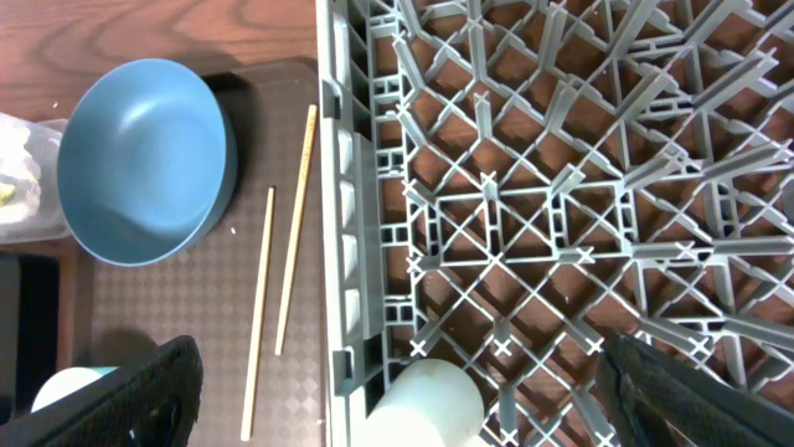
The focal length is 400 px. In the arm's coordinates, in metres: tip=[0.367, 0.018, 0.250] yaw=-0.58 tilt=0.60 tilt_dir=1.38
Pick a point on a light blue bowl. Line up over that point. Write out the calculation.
Light blue bowl: pixel (147, 157)
Where the gripper would land: (468, 299)
Gap right in the image ≈ -0.343 m
Gap up in the image ≈ 0.144 m
Image right, in the arm's axes = (cos(yaw), sin(yaw)) = (cos(-0.58), sin(-0.58)) = (0.836, -0.548)
Image up, in the arm's axes = (-sin(yaw), cos(yaw)) = (0.548, 0.836)
Move = gap right × image right + gap up × image up = -0.343 × (0.836, -0.548) + 0.144 × (0.548, 0.836) = (-0.208, 0.308) m
New position = tip + move = (0.367, 0.018) + (-0.208, 0.308) = (0.159, 0.326) m
Distance to move = √((-0.208)² + 0.308²) = 0.372 m
Lined up already (within 0.02 m)? 0.372 ≥ 0.02, so no
